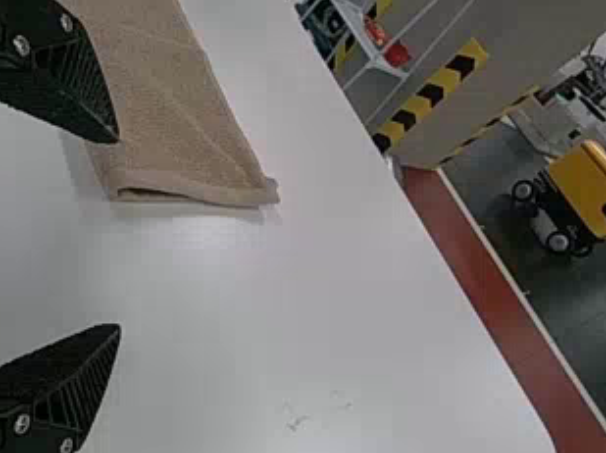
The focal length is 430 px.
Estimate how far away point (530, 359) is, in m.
2.385
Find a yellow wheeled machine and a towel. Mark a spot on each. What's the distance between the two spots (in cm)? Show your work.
Yellow wheeled machine: at (585, 201), depth ≈ 344.7 cm
Towel: at (183, 157), depth ≈ 35.2 cm
Offset across the image ≈ 257.5 cm
Depth offset = 344.7 − 35.2 = 309.5 cm
Distance = √(offset across the image² + depth offset²) = √(257.5² + 309.5²) = 402.6 cm
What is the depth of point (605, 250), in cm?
484.4
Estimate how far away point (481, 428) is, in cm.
39.8
